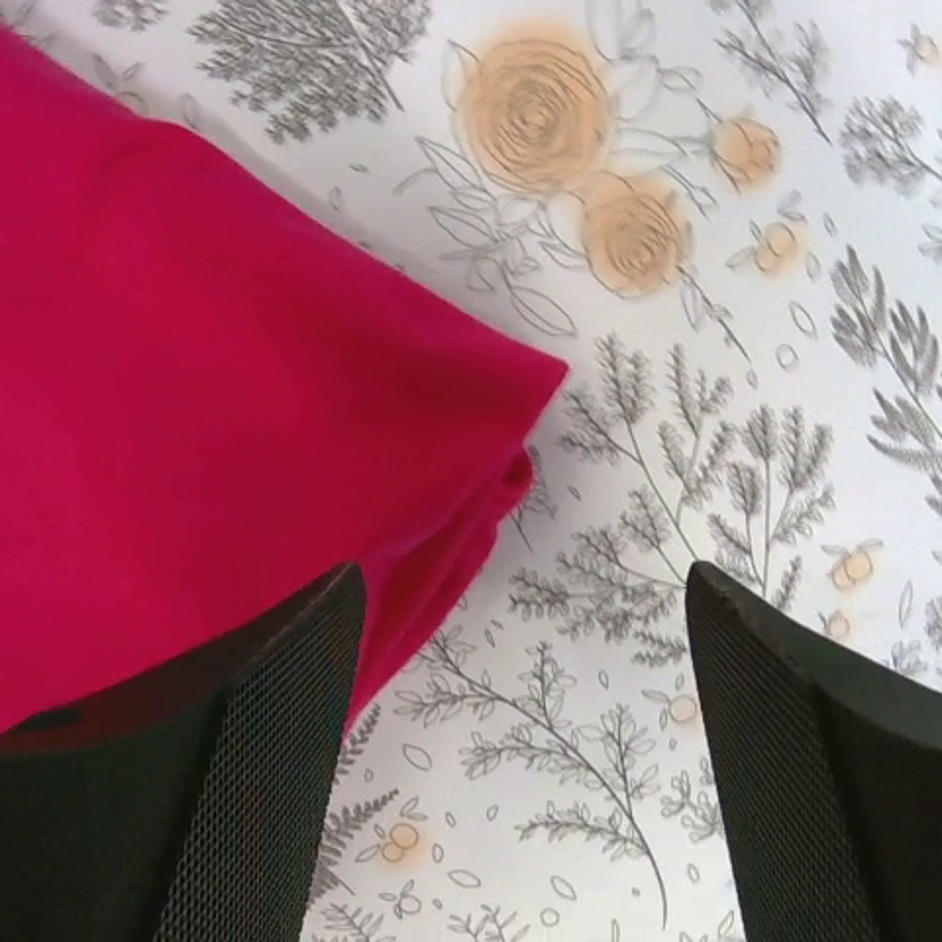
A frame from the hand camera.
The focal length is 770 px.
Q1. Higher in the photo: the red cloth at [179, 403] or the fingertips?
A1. The red cloth at [179, 403]

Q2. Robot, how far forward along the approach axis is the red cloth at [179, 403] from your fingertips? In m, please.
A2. Approximately 0.052 metres

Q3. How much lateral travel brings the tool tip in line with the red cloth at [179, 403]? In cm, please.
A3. Left by 8.4 centimetres

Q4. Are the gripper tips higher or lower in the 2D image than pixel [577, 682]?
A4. Higher

